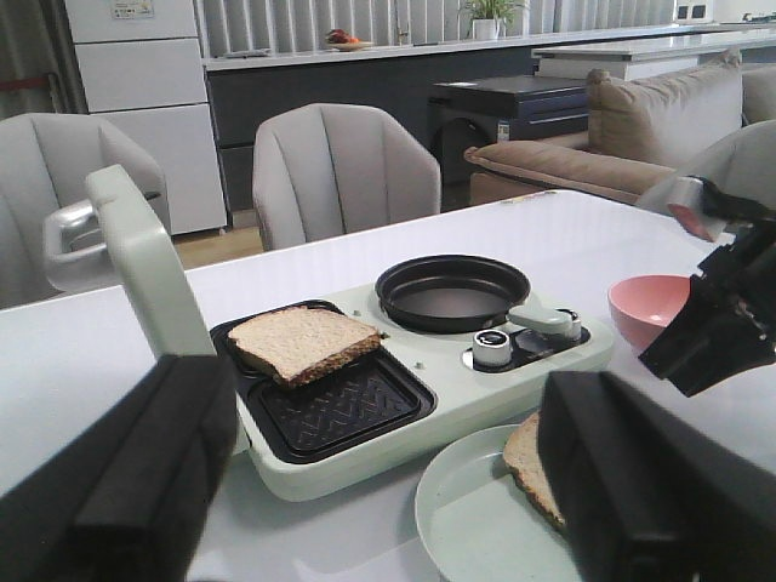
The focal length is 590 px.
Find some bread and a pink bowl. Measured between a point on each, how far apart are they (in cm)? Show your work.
Bread: pixel (297, 344), depth: about 54.6 cm
Pink bowl: pixel (645, 303), depth: about 67.5 cm
Gap across the image: about 37.5 cm
Depth gap = 67.5 - 54.6 = 12.9 cm
Total distance = sqrt(gap across the image^2 + depth gap^2) = sqrt(37.5^2 + 12.9^2) = 39.7 cm
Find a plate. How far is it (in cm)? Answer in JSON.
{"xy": [480, 530], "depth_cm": 42.3}
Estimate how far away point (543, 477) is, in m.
0.447
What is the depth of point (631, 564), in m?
0.076
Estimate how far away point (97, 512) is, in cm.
7.1
